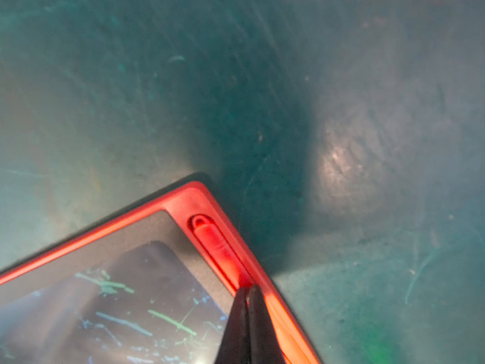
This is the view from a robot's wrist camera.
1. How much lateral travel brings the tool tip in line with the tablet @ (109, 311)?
2.5 in left
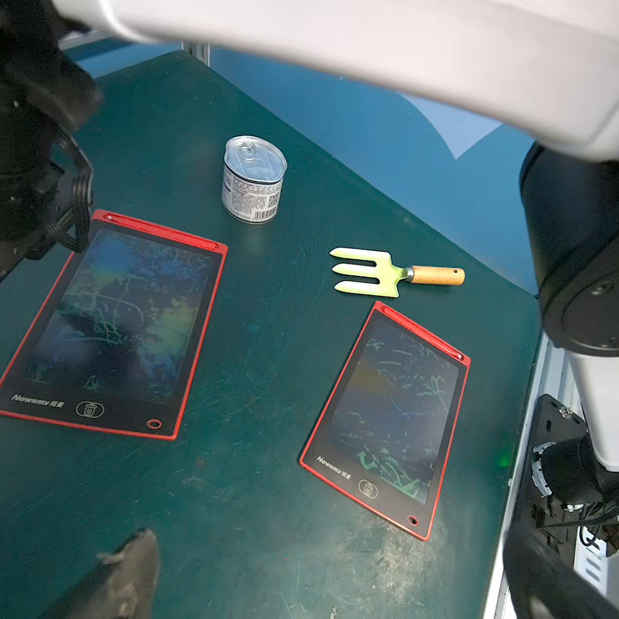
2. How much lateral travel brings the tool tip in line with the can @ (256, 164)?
3.4 in left
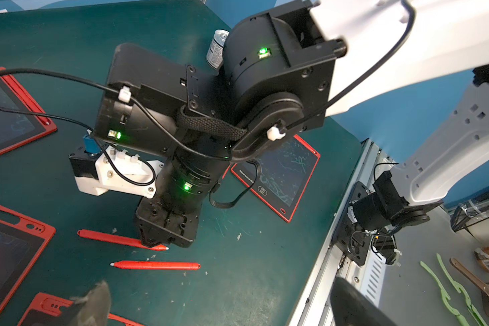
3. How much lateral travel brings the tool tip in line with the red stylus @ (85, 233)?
6.7 in left
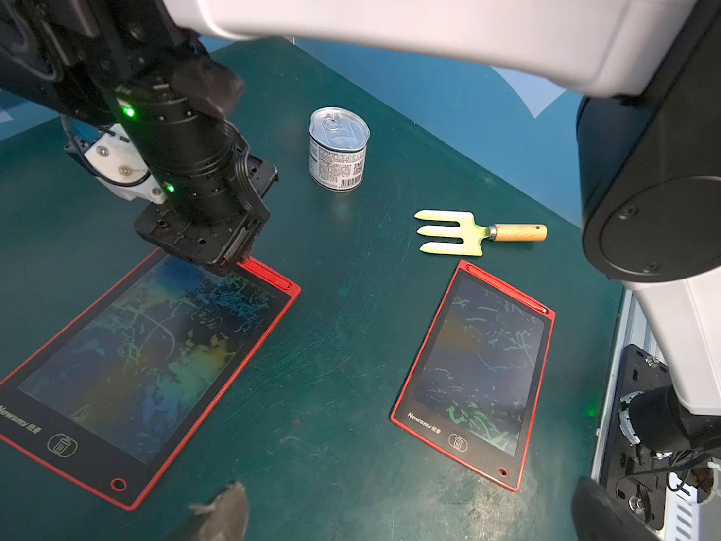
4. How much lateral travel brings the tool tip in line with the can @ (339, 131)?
3.3 in left
